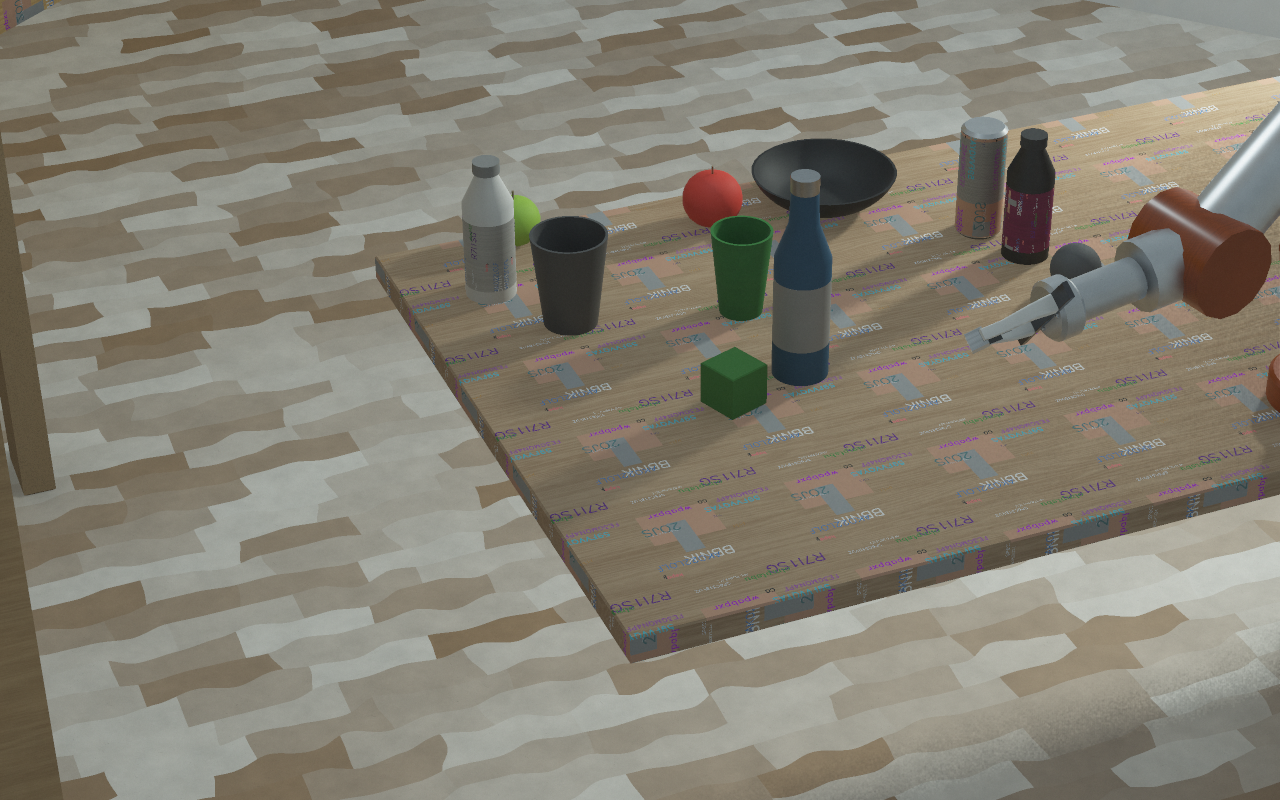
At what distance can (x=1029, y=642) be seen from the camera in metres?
3.767

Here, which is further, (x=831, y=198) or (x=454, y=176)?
(x=454, y=176)

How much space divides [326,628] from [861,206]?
124.3 cm

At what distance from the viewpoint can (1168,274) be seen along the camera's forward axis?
2362 mm

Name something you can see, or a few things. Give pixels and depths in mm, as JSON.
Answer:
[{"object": "bottle", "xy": [1029, 201], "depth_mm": 2862}]

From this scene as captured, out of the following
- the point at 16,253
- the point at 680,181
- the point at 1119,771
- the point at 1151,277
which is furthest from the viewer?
the point at 680,181

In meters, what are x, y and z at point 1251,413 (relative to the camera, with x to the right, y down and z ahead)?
(0.627, 0.014, 2.640)

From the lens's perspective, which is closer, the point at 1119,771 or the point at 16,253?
the point at 1119,771

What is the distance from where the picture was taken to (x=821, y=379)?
106.21 inches

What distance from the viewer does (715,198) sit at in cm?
294.3

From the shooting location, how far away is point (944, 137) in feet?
16.922

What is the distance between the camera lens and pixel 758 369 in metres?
2.630

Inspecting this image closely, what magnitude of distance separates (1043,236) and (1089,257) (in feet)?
0.293

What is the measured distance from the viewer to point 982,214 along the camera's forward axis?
293.4 centimetres

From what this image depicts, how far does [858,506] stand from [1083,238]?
0.613 m

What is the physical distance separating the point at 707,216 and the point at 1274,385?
683mm

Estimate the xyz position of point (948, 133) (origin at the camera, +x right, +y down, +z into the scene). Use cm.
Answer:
(61.9, -53.5, 517.3)

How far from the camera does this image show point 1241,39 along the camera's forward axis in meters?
5.544
